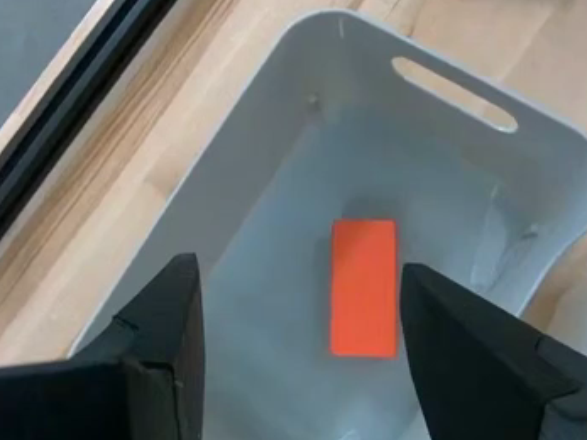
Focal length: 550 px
d(the surface at (298, 308), the surface at (100, 137)): 15cm
d(the surface at (137, 259), the surface at (572, 352)): 18cm
d(the surface at (329, 21), the surface at (39, 313)): 22cm
the surface at (329, 21) camera range: 22cm
closer: the surface at (137, 259) or the surface at (76, 317): the surface at (137, 259)
range to the surface at (572, 352): 7cm
the surface at (298, 308) z-depth: 28cm
